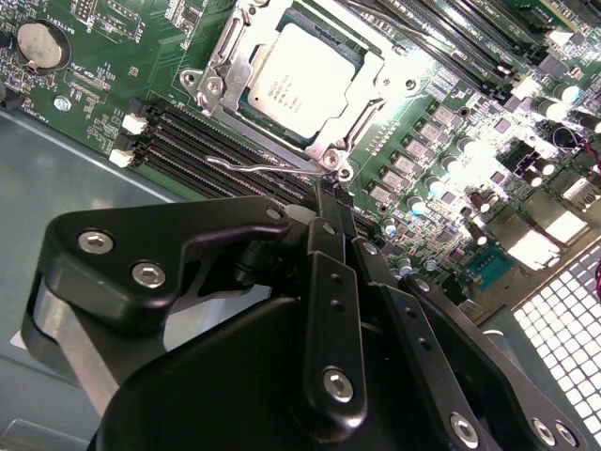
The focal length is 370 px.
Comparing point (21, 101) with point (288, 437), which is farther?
point (21, 101)

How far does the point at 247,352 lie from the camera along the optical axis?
72 millimetres

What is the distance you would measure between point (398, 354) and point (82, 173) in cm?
19.1

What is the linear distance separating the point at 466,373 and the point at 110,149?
199 mm

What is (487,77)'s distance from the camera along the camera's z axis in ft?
0.579

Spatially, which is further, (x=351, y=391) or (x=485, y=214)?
(x=485, y=214)

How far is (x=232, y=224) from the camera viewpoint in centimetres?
10.0

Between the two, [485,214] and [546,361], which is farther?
[485,214]

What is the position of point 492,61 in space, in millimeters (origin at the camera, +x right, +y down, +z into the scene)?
(91, -75, 173)

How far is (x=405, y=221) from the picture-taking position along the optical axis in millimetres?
221

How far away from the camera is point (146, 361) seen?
0.068 meters

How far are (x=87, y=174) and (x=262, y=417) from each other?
185 mm

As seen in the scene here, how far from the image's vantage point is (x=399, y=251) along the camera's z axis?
23.2 cm

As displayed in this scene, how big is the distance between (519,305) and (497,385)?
13.8 centimetres

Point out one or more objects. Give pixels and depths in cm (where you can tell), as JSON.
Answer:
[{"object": "thin wire locking lever", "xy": [264, 166]}, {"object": "cpu cover", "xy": [221, 70], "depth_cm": 17.9}]

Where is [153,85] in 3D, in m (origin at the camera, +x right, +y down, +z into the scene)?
(-0.073, -0.069, 0.186)

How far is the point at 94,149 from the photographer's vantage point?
20.5 cm

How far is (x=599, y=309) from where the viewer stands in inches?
6.59
